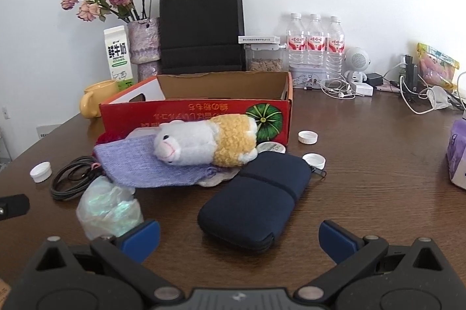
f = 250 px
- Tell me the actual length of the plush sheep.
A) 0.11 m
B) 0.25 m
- A) 0.11 m
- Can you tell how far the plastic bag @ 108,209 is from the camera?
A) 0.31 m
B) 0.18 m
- B) 0.18 m
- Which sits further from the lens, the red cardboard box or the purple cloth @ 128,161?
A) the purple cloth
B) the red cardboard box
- B) the red cardboard box
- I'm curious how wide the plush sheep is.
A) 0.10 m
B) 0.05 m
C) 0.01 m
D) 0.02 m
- B) 0.05 m
